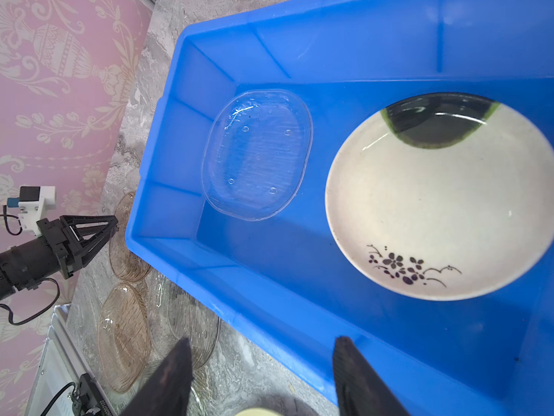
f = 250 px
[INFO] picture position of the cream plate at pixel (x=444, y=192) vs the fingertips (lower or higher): higher
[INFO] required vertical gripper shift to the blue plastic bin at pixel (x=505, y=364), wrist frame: down: 7.8 centimeters
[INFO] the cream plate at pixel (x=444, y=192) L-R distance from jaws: right: 14.5 centimeters
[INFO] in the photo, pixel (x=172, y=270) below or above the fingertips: above
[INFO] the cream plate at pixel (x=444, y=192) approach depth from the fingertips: 12.4 centimeters
